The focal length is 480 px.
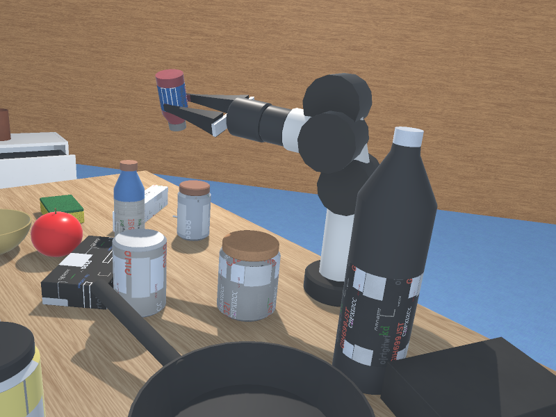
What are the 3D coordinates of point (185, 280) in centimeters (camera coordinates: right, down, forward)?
(-15.4, 12.0, 79.3)

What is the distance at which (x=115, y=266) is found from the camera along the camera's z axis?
26.01 inches

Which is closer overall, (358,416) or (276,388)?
(358,416)

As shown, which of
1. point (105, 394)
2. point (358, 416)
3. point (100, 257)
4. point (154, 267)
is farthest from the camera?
point (100, 257)

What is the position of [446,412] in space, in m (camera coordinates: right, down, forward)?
(0.169, 0.204, 0.477)

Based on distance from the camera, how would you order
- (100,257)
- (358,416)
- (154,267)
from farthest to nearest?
(100,257), (154,267), (358,416)

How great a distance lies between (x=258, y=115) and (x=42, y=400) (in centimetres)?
46.1

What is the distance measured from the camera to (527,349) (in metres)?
2.074

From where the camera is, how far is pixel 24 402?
1.293 feet

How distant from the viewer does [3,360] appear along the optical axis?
1.244 ft

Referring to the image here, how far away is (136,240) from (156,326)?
0.122 meters

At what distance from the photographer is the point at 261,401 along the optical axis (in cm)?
53.8

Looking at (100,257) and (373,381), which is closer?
(373,381)

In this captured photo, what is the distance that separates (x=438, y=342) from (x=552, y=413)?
19.1 cm

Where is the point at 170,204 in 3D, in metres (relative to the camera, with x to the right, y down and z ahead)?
(-0.255, -0.009, 1.132)

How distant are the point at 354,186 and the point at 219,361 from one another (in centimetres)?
30.8

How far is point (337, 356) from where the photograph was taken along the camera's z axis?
590 millimetres

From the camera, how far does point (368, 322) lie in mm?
541

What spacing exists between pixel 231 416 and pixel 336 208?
0.330m

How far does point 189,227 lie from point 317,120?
39.3 centimetres

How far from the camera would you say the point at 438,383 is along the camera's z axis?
1.698 feet

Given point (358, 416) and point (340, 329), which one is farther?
point (340, 329)

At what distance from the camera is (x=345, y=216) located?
0.725m
